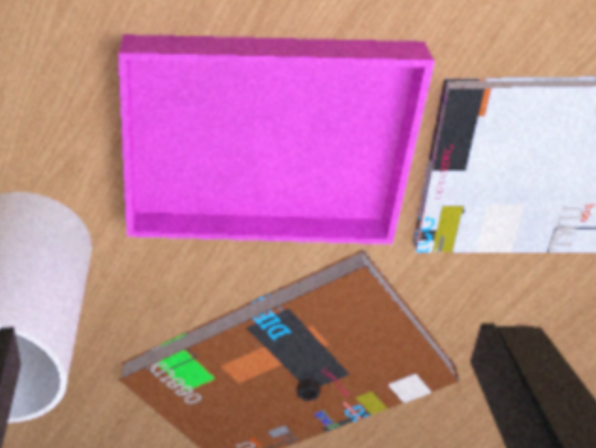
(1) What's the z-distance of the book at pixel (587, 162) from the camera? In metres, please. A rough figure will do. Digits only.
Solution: 0.48
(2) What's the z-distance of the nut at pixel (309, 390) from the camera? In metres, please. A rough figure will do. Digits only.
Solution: 0.60
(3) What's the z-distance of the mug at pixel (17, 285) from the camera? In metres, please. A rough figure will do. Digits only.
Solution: 0.42
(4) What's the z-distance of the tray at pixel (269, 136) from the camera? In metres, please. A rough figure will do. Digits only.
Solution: 0.46
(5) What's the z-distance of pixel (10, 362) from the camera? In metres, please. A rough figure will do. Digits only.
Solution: 0.12
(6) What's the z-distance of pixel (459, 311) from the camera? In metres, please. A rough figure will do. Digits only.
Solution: 0.58
